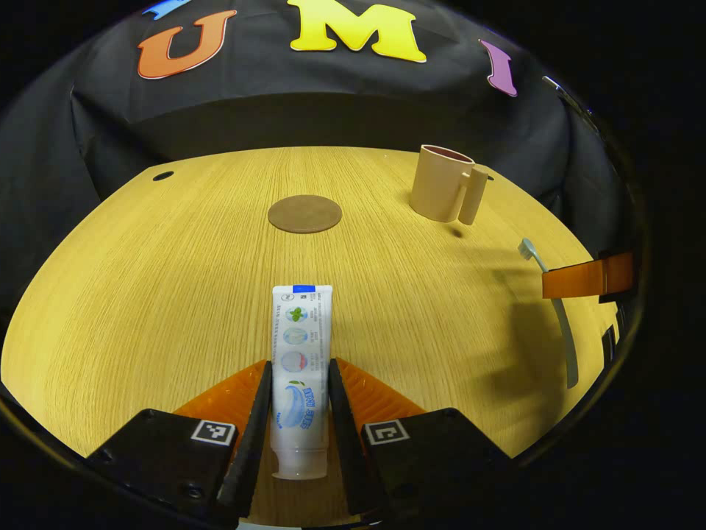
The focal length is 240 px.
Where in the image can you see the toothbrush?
(570, 355)

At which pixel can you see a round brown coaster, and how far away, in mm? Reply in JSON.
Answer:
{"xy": [304, 213], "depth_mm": 249}

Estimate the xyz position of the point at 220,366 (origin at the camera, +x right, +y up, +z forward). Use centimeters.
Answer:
(-8.1, -7.5, 11.8)

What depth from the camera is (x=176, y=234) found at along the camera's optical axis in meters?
0.201

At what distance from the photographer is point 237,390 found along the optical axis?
0.090 metres

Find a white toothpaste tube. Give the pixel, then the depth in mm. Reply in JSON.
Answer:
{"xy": [301, 368], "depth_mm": 117}

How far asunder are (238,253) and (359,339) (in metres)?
0.136

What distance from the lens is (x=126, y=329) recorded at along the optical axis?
11.2 centimetres

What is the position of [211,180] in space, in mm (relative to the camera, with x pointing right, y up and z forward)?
(-223, 161, 305)

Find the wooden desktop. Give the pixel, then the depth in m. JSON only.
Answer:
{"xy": [159, 294], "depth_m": 0.144}

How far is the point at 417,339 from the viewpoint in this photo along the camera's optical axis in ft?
0.515

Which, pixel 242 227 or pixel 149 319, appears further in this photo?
pixel 242 227

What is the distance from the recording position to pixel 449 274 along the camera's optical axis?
0.210 meters

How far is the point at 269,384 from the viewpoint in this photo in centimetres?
10.3

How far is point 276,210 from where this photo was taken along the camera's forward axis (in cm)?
24.7

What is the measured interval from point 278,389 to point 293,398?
0.035ft

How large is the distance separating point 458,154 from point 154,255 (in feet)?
1.269

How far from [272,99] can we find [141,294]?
0.503 meters

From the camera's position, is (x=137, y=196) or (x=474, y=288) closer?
(x=474, y=288)

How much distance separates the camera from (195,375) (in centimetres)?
10.9

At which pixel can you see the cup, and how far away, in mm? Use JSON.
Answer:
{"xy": [445, 192], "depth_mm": 248}
